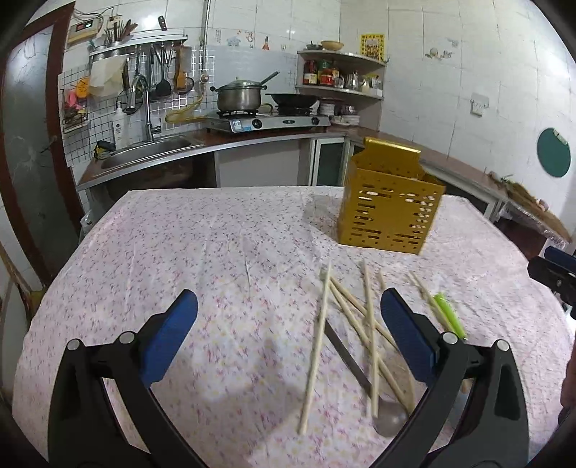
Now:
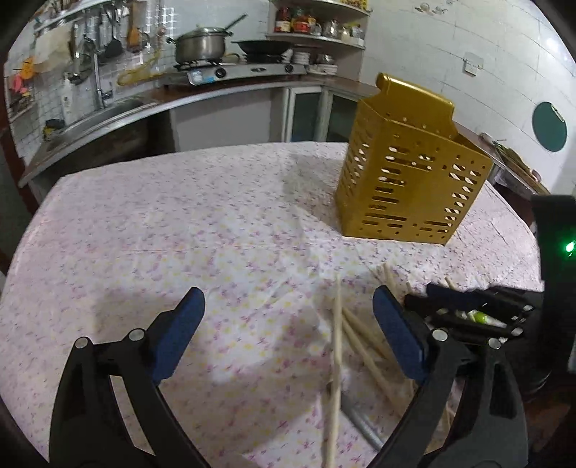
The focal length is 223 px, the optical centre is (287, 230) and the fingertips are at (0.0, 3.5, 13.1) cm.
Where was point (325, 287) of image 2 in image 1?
[322, 267]
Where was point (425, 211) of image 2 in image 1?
[395, 226]
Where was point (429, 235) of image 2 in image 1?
[402, 246]
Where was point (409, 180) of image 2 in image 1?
[378, 205]
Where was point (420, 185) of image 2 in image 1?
[387, 208]
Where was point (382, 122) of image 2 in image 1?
[355, 170]
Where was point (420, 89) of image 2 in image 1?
[392, 144]
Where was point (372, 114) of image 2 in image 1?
[353, 168]
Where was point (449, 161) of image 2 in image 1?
[404, 190]
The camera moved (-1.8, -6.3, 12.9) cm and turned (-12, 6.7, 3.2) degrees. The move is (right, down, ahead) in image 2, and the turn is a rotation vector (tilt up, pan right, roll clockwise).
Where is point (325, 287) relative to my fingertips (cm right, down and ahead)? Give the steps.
In image 1: (322, 267)
Lens distortion: small
Without the rotation = (322, 267) rotated by (12, -6.7, -3.2) degrees = (296, 219)
Disparity in y = 219 - 287 = -68 px
Pixels from centre = 219 - 230 = -11 px
Depth = (focal length * move down - pixels from centre * move ahead) / disparity = (223 * (-6.3) - (-11) * 12.9) / (-68) = (-1404.9 - (-141.9)) / (-68) = -1263 / (-68) = 18.6 cm
Right of the camera ≈ 3.3 cm
Down from the camera ≈ 4.9 cm
Offset = (right, down, depth) - fingertips = (3.3, 4.9, 18.6) - (0.0, 3.5, 13.1) = (3.3, 1.4, 5.5) cm
Is that point where the fingertips would close? no
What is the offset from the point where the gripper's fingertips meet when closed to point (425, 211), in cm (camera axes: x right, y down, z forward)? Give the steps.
In image 1: (395, 226)
Lens distortion: too large to triangulate
Depth by eye ≈ 20.2 cm
Right of the camera ≈ 14.5 cm
Down from the camera ≈ -2.0 cm
Offset = (right, down, depth) - fingertips = (14.5, -2.0, 20.2) - (0.0, 3.5, 13.1) = (14.5, -5.5, 7.1) cm
Is that point where the fingertips would close? no
